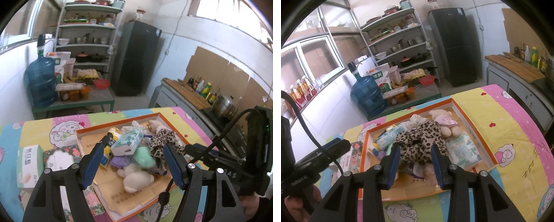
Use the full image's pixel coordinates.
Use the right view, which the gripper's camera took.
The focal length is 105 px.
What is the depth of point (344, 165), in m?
0.217
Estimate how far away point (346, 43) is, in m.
1.130
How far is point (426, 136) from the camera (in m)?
0.178
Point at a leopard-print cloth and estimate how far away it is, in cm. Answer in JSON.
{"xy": [417, 136], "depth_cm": 19.1}
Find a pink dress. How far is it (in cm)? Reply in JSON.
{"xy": [445, 123], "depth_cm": 21.1}
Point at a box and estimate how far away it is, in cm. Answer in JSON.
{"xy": [472, 128], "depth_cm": 21.7}
